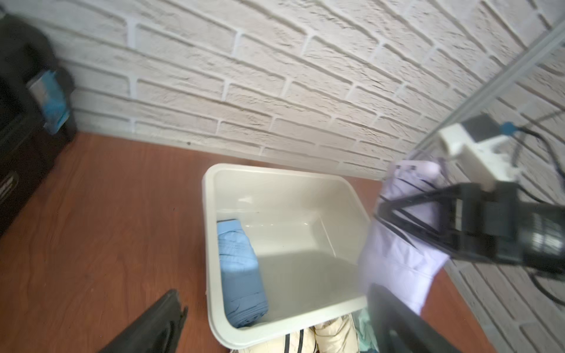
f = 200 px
In this picture, the lilac umbrella at (x=397, y=244) is positioned, with respect to the folded blue umbrella at (x=241, y=275), to the right.
The storage box at (x=210, y=244) lies, in relation to the lilac umbrella at (x=397, y=244), on the left side of it in the image.
the folded blue umbrella at (x=241, y=275) is the destination; in depth from the camera, the lilac umbrella at (x=397, y=244) goes farther
